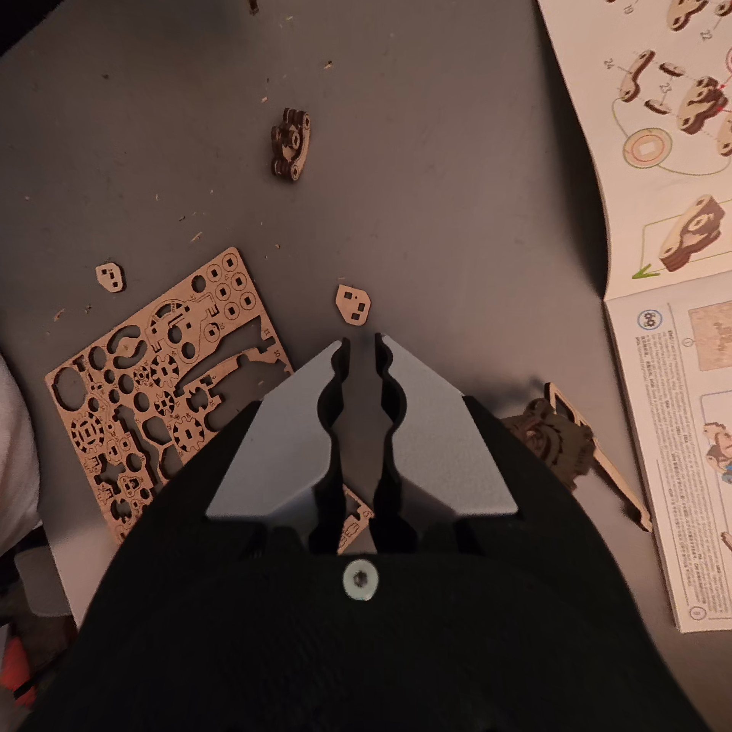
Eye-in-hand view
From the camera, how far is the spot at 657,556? 141 mm.
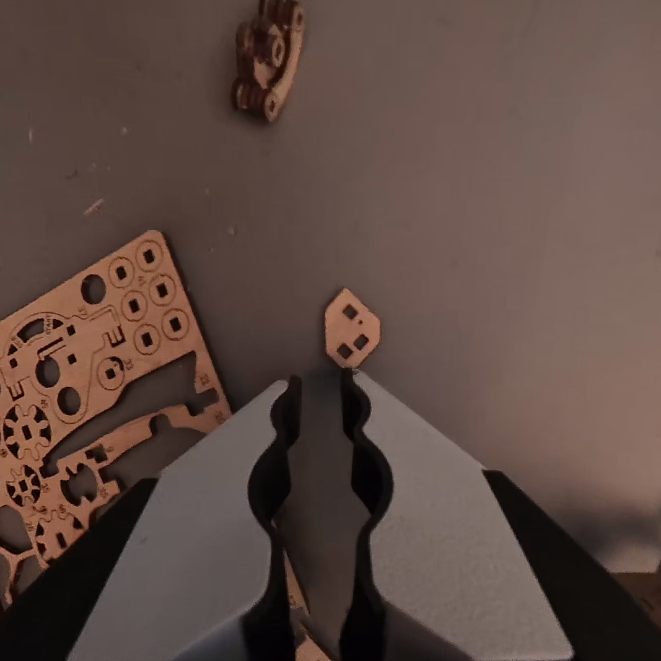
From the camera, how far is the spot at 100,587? 68 mm.
